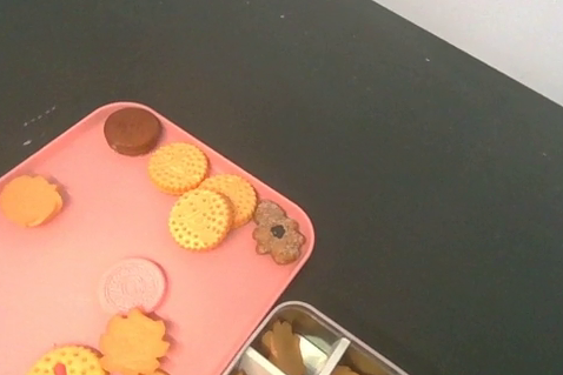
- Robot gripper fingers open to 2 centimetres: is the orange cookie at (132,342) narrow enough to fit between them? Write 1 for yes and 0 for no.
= 0
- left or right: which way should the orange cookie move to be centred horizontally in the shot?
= right
